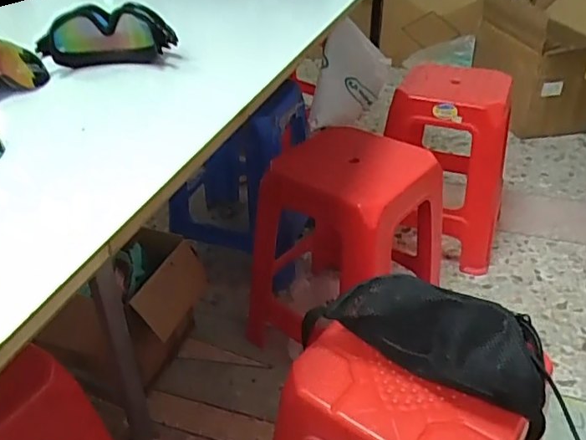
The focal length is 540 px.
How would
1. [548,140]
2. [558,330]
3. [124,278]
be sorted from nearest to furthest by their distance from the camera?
[124,278] → [558,330] → [548,140]

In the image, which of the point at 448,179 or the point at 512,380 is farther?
the point at 448,179

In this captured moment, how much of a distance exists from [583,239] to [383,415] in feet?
3.983

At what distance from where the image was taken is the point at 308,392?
26.15 inches

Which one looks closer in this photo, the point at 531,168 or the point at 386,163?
the point at 386,163

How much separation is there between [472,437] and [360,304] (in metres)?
0.192

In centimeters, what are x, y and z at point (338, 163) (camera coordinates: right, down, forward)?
(8.5, -10.6, 102.6)

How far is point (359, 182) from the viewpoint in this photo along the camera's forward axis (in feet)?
3.204

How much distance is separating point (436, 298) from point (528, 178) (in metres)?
1.416

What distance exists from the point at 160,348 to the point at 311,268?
549 millimetres

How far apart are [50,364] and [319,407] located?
1.095 feet

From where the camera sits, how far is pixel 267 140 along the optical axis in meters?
1.282

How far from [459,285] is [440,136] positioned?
759mm

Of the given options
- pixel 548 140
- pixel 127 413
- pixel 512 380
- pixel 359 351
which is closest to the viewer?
pixel 512 380

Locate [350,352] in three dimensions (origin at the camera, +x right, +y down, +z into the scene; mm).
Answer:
(76, 174, 714)

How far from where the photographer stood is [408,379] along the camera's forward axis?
67.6cm

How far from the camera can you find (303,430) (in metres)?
0.695

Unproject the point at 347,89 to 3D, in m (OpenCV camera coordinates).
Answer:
(0.148, -0.356, 1.482)

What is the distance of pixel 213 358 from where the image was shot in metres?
1.248

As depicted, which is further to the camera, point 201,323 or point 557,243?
point 557,243

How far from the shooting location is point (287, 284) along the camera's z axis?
1.376 meters

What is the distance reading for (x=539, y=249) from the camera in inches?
61.74

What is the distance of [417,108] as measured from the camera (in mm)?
1344
